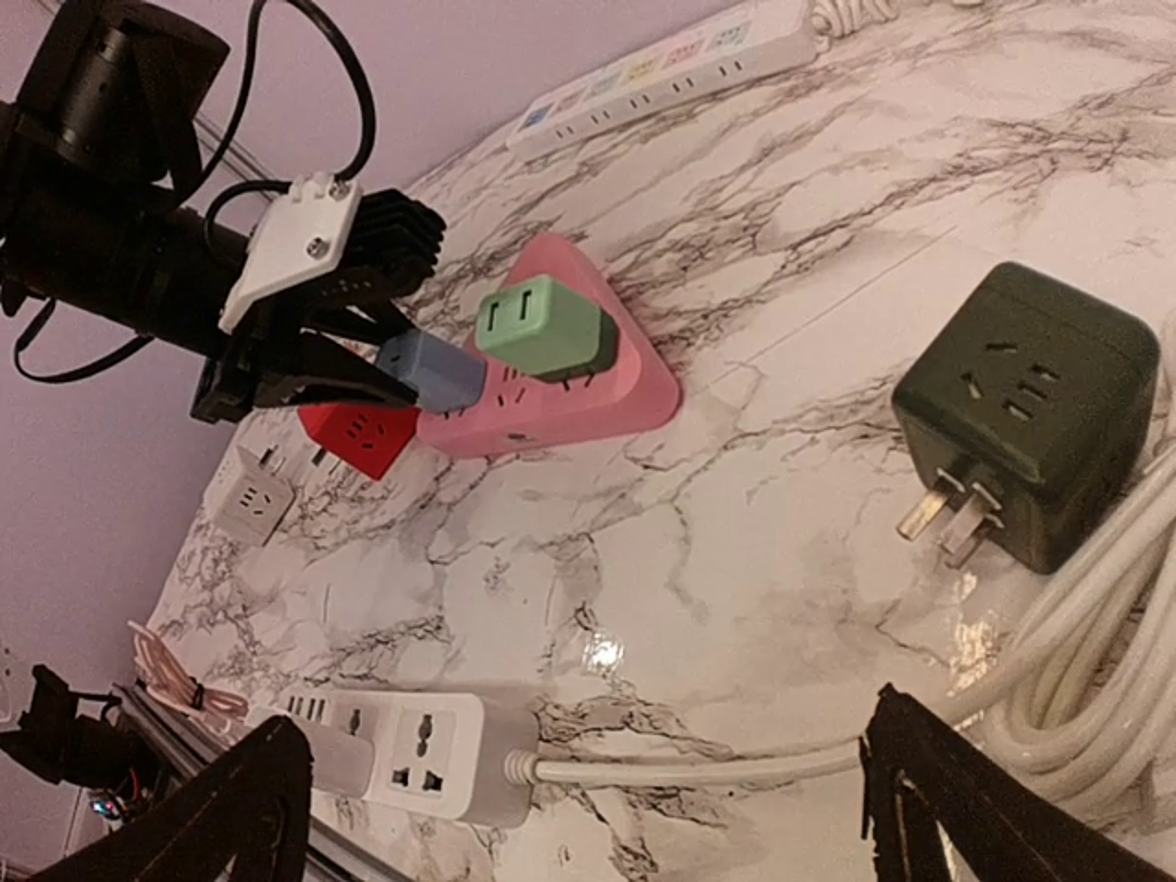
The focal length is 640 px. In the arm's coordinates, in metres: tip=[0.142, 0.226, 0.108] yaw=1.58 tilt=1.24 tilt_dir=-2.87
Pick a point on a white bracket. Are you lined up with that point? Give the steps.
White bracket: pixel (300, 237)
Going straight down, the gripper lands at: (795, 798)
Error right in the picture ≈ -0.078 m
Error up in the picture ≈ 0.163 m
Picture right, in the arm's axes = (cos(yaw), sin(yaw)) = (cos(1.58), sin(1.58)) = (-0.009, 1.000)
Picture up, in the arm's axes = (-sin(yaw), cos(yaw)) = (-1.000, -0.009)
Move = error right × picture right + error up × picture up = -0.078 × (-0.009, 1.000) + 0.163 × (-1.000, -0.009) = (-0.162, -0.079) m
Goal = tip + move = (0.142, 0.226) + (-0.162, -0.079) = (-0.020, 0.147) m
Length of the move = √((-0.162)² + (-0.079)²) = 0.180 m
Lined up (within 0.02 m)? 0.180 ≥ 0.02, so no
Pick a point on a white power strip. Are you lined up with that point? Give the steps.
White power strip: pixel (761, 37)
Going straight down, the gripper lands at: (795, 798)
Error right in the picture ≈ 0.108 m (measured parallel to the ground, though from here the point appears left of the landing spot)
Error up in the picture ≈ 0.422 m
Picture right, in the arm's axes = (cos(yaw), sin(yaw)) = (cos(1.58), sin(1.58)) = (-0.009, 1.000)
Picture up, in the arm's axes = (-sin(yaw), cos(yaw)) = (-1.000, -0.009)
Move = error right × picture right + error up × picture up = 0.108 × (-0.009, 1.000) + 0.422 × (-1.000, -0.009) = (-0.423, 0.104) m
Goal = tip + move = (0.142, 0.226) + (-0.423, 0.104) = (-0.281, 0.330) m
Length of the move = √((-0.423)² + 0.104²) = 0.436 m
Lined up (within 0.02 m)? 0.436 ≥ 0.02, so no
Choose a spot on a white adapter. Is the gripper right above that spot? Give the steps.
White adapter: pixel (247, 497)
Going straight down, the gripper lands at: (795, 798)
Error right in the picture ≈ -0.372 m
Error up in the picture ≈ 0.241 m
Picture right, in the arm's axes = (cos(yaw), sin(yaw)) = (cos(1.58), sin(1.58)) = (-0.009, 1.000)
Picture up, in the arm's axes = (-sin(yaw), cos(yaw)) = (-1.000, -0.009)
Move = error right × picture right + error up × picture up = -0.372 × (-0.009, 1.000) + 0.241 × (-1.000, -0.009) = (-0.238, -0.374) m
Goal = tip + move = (0.142, 0.226) + (-0.238, -0.374) = (-0.096, -0.148) m
Length of the move = √((-0.238)² + (-0.374)²) = 0.443 m
Lined up (within 0.02 m)? 0.443 ≥ 0.02, so no
